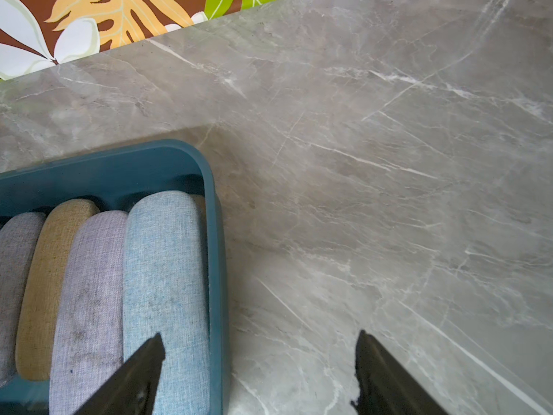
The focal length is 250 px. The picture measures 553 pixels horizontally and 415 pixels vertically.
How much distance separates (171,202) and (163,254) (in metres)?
0.038

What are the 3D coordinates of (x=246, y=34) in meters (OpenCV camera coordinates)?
(-0.043, -0.223, 0.342)

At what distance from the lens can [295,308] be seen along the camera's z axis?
22.5 cm

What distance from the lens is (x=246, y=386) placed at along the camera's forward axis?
209 mm

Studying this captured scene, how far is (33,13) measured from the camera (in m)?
0.333

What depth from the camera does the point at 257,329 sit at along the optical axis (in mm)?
222

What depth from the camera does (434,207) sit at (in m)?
0.242

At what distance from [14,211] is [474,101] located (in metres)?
0.515

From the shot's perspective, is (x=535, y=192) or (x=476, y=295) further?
(x=535, y=192)

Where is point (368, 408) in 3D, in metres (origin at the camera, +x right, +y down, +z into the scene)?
(0.029, 0.059, 0.080)

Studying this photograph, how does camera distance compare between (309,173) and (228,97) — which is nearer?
(309,173)

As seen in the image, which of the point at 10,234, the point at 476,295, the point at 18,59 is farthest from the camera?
the point at 18,59

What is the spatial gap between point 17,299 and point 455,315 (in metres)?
0.395

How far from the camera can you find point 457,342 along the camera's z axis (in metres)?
0.207

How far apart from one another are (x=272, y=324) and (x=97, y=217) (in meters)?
0.182

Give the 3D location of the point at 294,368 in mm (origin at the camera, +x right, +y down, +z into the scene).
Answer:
(14, 127, 210)

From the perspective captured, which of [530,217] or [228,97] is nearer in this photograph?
[530,217]

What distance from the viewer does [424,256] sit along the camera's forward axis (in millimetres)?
229

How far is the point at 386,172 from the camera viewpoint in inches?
10.14

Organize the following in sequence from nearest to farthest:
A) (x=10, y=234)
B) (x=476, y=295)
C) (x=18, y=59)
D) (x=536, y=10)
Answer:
1. (x=476, y=295)
2. (x=10, y=234)
3. (x=536, y=10)
4. (x=18, y=59)

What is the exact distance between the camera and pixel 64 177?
0.742 ft

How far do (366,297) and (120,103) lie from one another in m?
0.381

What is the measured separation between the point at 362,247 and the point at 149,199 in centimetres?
19.1
